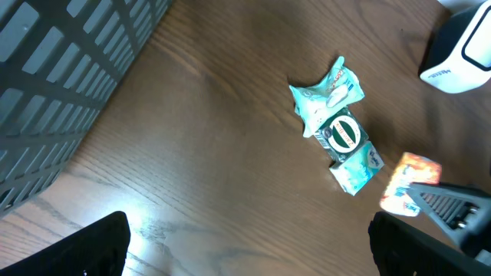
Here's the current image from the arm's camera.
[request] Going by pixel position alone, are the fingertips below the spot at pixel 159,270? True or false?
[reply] false
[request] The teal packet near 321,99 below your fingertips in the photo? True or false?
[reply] false
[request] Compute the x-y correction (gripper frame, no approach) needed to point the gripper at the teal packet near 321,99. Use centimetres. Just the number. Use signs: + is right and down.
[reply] [+10.3, +3.2]
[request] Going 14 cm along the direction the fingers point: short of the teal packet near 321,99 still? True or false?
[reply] true
